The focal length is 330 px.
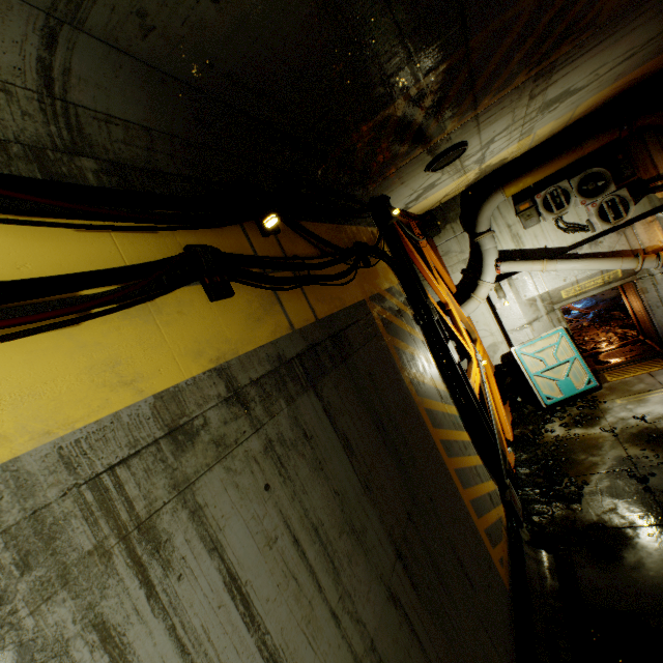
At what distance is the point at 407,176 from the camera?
6.44m

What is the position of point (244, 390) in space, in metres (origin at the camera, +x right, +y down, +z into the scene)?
(-0.56, 0.38, 2.15)

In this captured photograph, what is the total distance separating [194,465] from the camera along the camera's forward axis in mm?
1691

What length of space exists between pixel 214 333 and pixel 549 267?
10515 mm

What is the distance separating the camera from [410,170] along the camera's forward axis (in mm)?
6164

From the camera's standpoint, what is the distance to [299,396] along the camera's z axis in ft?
8.41

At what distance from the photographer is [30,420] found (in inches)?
49.4

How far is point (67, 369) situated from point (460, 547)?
425 cm

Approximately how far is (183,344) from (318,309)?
1591mm

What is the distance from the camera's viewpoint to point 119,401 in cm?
153

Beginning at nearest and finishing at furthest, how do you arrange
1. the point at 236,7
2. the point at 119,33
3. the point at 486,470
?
the point at 119,33
the point at 236,7
the point at 486,470

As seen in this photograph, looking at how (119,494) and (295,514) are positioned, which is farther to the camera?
(295,514)

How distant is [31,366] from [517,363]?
37.5 feet

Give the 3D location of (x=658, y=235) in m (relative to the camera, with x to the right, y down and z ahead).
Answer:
(8.59, -2.52, 8.71)

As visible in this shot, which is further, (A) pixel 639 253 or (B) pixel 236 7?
(A) pixel 639 253

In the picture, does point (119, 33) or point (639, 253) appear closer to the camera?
point (119, 33)

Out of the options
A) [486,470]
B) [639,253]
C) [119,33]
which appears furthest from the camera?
[639,253]

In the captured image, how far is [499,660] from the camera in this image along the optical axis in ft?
11.6

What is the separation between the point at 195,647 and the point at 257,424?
3.42ft

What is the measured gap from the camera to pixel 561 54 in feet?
14.8

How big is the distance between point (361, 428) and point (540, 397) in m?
9.21

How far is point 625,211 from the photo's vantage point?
8.76 metres

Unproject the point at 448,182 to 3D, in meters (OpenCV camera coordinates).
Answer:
(3.01, -3.84, 8.55)
